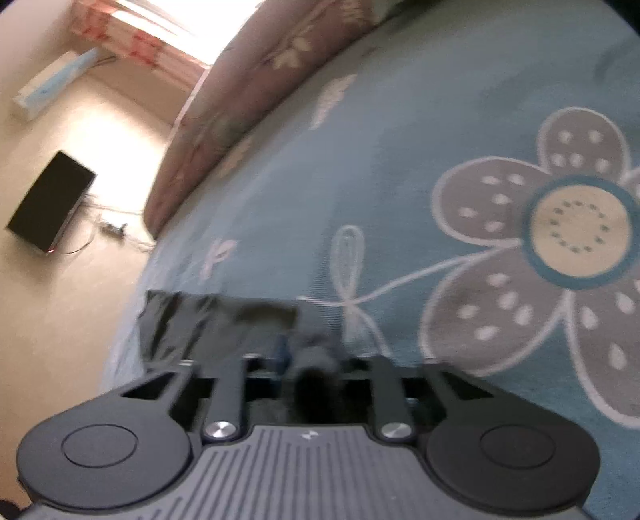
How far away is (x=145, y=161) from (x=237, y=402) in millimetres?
2493

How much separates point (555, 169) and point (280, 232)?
231 mm

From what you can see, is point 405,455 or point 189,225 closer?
point 405,455

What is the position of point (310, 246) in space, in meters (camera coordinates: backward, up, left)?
(-0.231, 0.023, 0.001)

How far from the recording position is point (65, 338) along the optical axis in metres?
1.409

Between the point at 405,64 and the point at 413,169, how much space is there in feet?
0.749

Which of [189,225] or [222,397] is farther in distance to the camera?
[189,225]

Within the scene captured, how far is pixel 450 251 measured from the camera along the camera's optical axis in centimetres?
14.1

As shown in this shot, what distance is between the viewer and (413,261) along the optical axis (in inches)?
6.11

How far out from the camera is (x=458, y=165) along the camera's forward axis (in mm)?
164

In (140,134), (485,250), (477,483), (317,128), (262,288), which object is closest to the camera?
(477,483)

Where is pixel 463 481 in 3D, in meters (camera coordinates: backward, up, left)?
(-0.041, -0.039, -0.029)

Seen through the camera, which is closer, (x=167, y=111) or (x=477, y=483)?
(x=477, y=483)

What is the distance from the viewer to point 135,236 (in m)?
1.888

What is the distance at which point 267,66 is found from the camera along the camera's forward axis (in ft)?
1.993

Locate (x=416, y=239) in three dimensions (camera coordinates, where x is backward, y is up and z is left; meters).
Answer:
(-0.162, 0.020, -0.059)

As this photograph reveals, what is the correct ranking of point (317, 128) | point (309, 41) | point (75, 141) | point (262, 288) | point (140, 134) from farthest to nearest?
point (140, 134)
point (75, 141)
point (309, 41)
point (317, 128)
point (262, 288)

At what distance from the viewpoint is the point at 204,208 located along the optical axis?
0.595 meters

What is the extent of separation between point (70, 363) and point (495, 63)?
2.246m

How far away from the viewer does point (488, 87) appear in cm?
17.4

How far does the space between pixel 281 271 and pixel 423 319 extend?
0.136 m

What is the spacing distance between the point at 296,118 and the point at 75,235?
6.290ft

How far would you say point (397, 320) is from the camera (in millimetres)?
144
